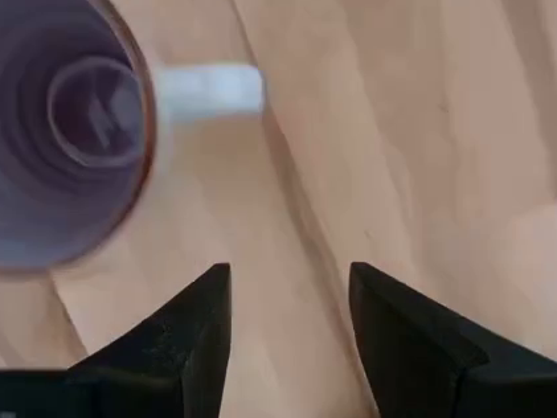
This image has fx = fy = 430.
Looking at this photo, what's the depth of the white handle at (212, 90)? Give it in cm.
Somewhere near 20.4 cm.
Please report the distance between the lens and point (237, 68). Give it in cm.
The depth is 20.4 cm.
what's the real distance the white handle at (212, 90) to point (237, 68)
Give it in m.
Estimated: 0.016 m.
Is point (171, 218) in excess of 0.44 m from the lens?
No.
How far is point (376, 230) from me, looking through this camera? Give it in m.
Its depth is about 0.226 m.
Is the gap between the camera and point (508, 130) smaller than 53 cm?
Yes.
